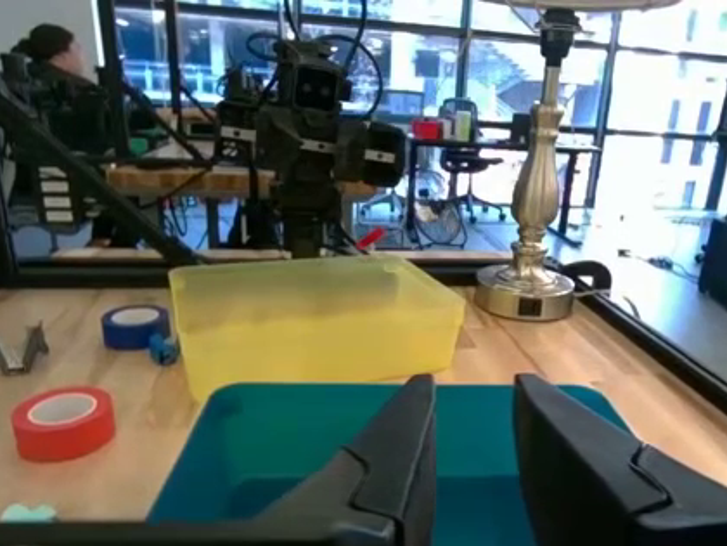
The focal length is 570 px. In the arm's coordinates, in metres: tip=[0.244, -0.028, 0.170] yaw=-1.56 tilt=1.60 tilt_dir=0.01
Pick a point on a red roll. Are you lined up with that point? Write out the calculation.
Red roll: pixel (64, 427)
Going straight down, the gripper lands: below the picture
Error right in the picture ≈ -0.256 m
Error up in the picture ≈ 0.233 m
Picture right, in the arm's axes = (cos(yaw), sin(yaw)) = (cos(-1.56), sin(-1.56)) = (0.011, -1.000)
Picture up, in the arm's axes = (-sin(yaw), cos(yaw)) = (1.000, 0.011)
Move = error right · picture right + error up · picture up = -0.256 · (0.011, -1.000) + 0.233 · (1.000, 0.011) = (0.230, 0.259) m
Target = tip + move = (0.244, -0.028) + (0.230, 0.259) = (0.474, 0.231) m
Length of the move = √(0.230² + 0.259²) = 0.346 m
Lined up (within 0.02 m)? 0.346 ≥ 0.02, so no
